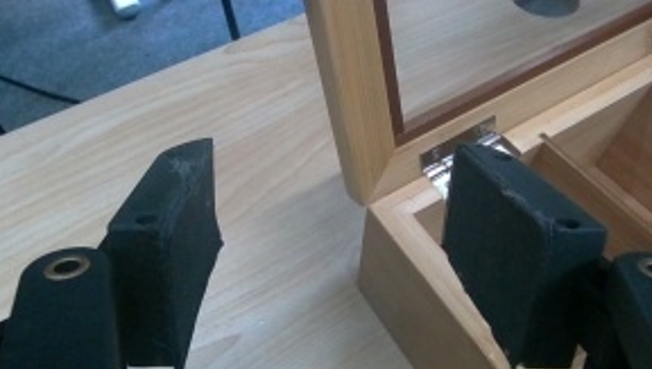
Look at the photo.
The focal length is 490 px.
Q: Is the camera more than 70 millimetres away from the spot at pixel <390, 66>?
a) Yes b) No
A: a
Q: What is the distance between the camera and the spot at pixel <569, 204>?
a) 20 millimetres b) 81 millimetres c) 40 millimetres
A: b
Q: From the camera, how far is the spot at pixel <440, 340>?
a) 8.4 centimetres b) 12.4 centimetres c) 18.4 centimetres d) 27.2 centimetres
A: c
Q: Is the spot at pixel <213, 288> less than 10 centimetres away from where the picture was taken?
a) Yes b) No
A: b
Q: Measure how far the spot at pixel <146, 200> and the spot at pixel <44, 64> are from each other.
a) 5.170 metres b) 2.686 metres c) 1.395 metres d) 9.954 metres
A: c
